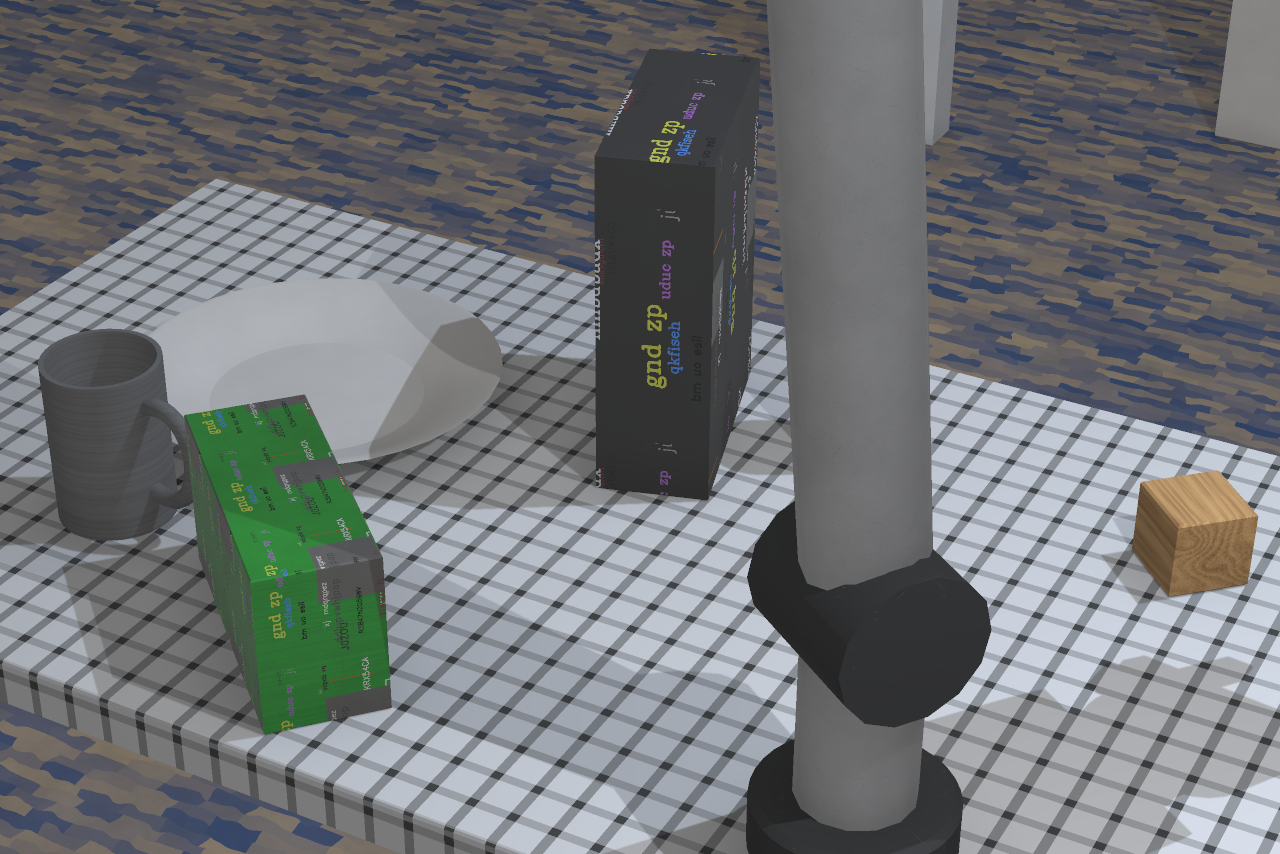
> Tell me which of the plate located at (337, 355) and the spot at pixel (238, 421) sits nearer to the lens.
the spot at pixel (238, 421)
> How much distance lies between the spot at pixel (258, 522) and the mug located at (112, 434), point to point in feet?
roughly 0.5 ft
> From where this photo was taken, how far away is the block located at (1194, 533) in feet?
roughly 4.4 ft
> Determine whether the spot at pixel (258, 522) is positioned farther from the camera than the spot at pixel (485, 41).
no
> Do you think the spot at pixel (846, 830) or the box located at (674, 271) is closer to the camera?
the spot at pixel (846, 830)
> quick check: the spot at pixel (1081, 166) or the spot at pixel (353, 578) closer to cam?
the spot at pixel (353, 578)
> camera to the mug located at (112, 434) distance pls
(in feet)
roughly 4.5 ft
